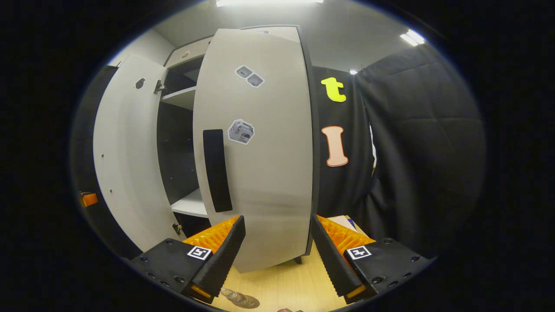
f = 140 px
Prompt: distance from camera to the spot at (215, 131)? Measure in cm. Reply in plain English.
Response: The depth of the spot at (215, 131) is 24.5cm.

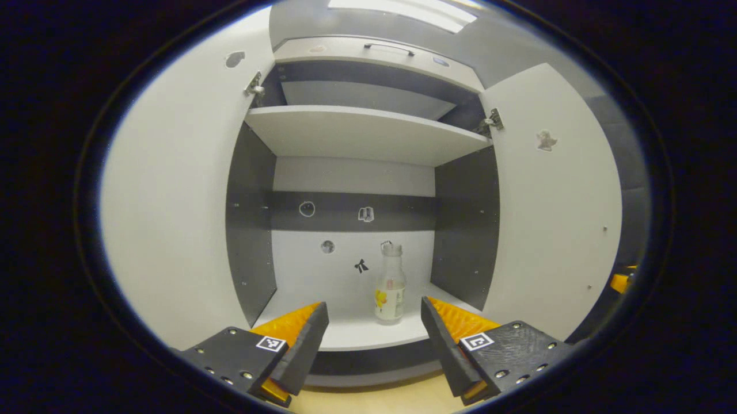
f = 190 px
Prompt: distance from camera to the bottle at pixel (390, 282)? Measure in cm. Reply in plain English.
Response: The depth of the bottle at pixel (390, 282) is 33.0cm.

